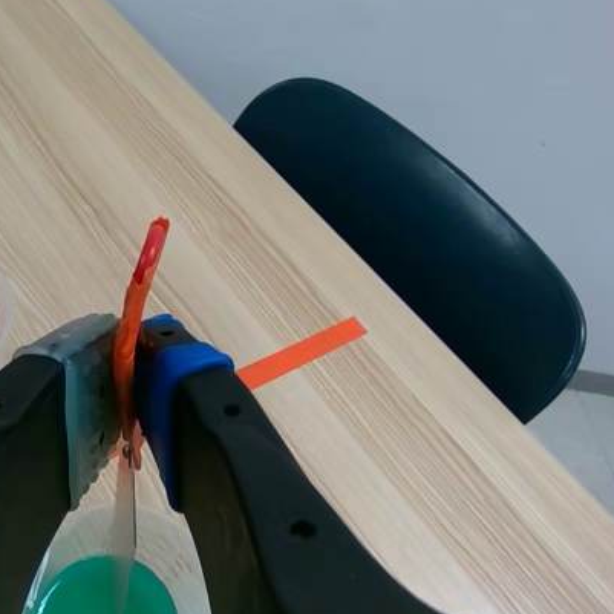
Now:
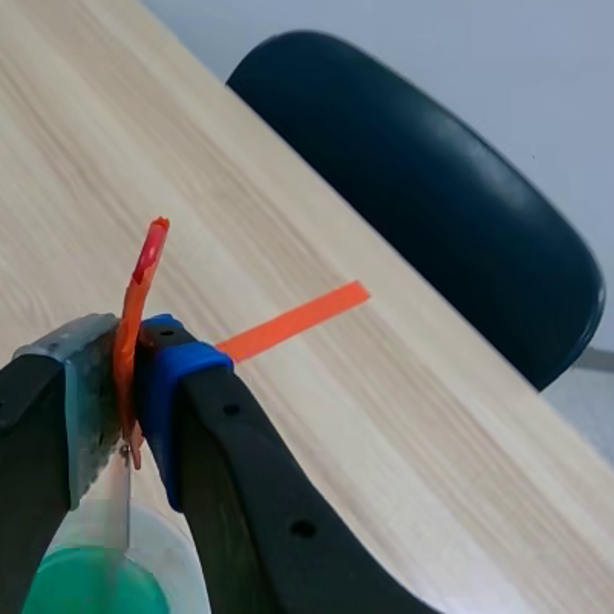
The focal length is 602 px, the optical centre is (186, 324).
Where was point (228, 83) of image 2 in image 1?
[235, 126]
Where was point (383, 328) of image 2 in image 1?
[377, 362]
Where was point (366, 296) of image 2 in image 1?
[362, 332]
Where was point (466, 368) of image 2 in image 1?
[454, 400]
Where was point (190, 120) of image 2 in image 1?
[199, 162]
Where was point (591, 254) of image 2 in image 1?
[574, 294]
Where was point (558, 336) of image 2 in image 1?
[542, 370]
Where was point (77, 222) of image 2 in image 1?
[93, 262]
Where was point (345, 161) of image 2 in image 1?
[344, 201]
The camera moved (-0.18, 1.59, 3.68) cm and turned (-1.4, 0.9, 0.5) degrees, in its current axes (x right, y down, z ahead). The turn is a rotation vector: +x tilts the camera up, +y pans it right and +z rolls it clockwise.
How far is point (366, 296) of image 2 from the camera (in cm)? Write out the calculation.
Same point in image 1: (362, 332)
Lens distortion: small
With the camera's turn undone = (362, 332) rotated by (1.4, -0.9, -0.5) degrees = (352, 316)
Shift in y = 316 - 296 = 20 px
Pixels from centre = 316 - 324 = -8 px
Depth = (focal length × move down - pixels from centre × move ahead) / shift = (602 × 1.59 - (-8) × 3.68) / 20 = (957.18 - (-29.44)) / 20 = 986.62 / 20 = 49.3 cm
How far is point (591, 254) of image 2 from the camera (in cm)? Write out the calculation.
Same point in image 1: (574, 294)
Lens distortion: too large to triangulate
Depth by eye ≈ 48.7 cm
